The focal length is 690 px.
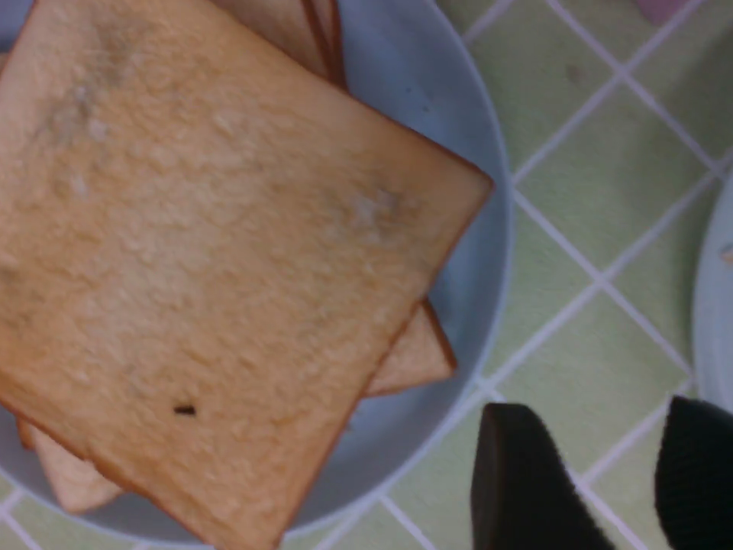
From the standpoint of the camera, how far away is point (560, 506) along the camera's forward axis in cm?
9.2

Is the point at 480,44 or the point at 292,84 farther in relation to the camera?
the point at 480,44

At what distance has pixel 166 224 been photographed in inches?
6.51

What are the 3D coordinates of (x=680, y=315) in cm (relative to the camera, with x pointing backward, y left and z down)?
(-21.8, -9.6, 1.2)

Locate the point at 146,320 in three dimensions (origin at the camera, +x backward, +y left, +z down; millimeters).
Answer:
(-164, 53, 11)

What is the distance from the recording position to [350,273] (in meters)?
0.166

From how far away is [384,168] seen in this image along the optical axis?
167 mm

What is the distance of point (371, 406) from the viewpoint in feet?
0.701

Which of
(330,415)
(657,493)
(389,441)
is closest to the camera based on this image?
(657,493)

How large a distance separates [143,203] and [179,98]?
0.089 ft

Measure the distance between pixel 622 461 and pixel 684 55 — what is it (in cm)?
12.8

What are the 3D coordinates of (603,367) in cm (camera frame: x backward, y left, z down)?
(-21.9, -7.3, 2.9)

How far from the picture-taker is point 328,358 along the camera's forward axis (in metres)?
0.164

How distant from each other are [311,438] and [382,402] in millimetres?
55

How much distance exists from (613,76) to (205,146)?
0.133 meters

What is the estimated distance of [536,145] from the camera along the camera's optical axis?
0.223 meters

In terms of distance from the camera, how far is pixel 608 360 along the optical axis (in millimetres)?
219

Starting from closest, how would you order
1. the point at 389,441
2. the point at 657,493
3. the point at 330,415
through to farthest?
the point at 657,493 → the point at 330,415 → the point at 389,441

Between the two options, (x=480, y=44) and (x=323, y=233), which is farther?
(x=480, y=44)

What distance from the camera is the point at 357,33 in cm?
21.2

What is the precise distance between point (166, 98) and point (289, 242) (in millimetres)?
46

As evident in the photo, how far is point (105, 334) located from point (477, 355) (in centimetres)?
10.0

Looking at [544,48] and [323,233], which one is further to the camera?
[544,48]
